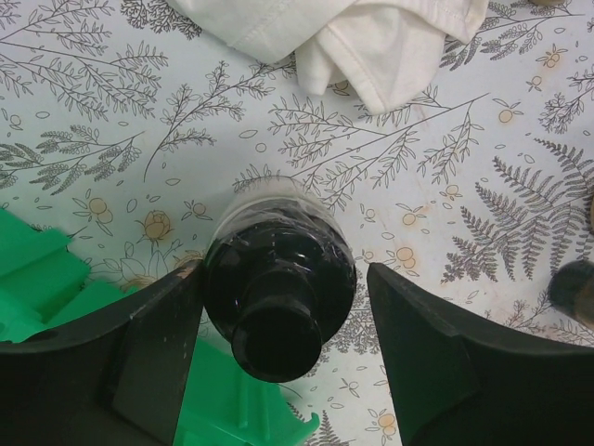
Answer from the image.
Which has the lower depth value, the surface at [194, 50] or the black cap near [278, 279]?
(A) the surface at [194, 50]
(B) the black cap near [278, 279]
(B) the black cap near [278, 279]
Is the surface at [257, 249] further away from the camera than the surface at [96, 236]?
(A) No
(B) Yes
(A) No
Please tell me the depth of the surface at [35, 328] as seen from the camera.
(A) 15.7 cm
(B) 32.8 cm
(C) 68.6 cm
(A) 15.7 cm
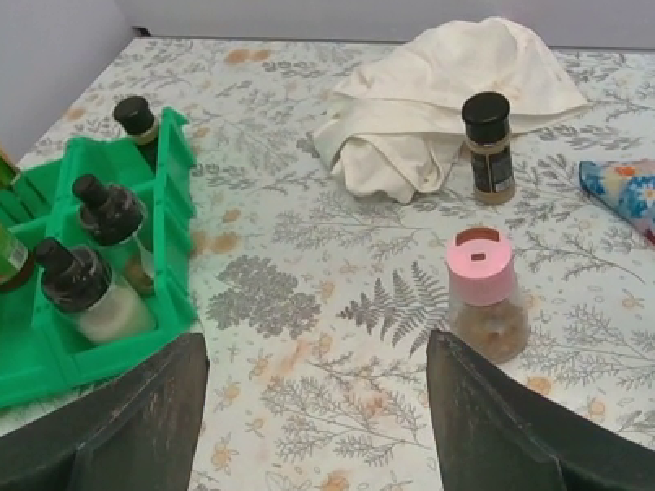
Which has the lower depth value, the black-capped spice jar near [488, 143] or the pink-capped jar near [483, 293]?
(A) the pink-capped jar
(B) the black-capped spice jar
(A) the pink-capped jar
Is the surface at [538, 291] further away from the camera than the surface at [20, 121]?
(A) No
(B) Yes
(A) No
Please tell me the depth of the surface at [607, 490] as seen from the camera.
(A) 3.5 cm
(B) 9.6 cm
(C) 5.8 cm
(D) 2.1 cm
(C) 5.8 cm
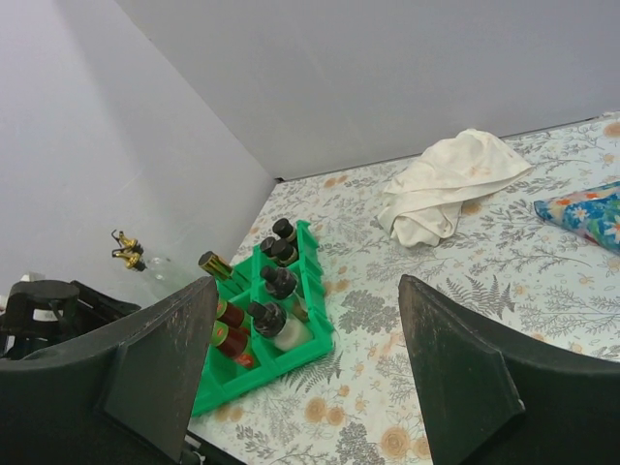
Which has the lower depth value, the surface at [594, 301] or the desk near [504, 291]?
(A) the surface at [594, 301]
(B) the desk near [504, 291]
(A) the surface at [594, 301]
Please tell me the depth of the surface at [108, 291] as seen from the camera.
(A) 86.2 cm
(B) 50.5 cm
(A) 86.2 cm
